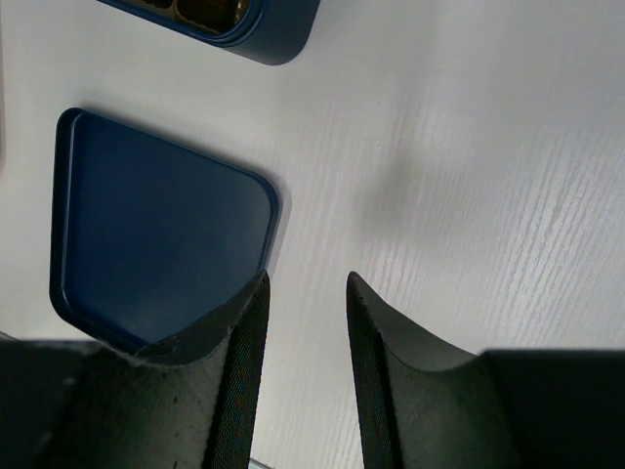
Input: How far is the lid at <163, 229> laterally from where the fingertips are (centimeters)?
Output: 10.8 to the left
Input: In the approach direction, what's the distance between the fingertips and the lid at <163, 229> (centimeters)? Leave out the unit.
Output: 10.0
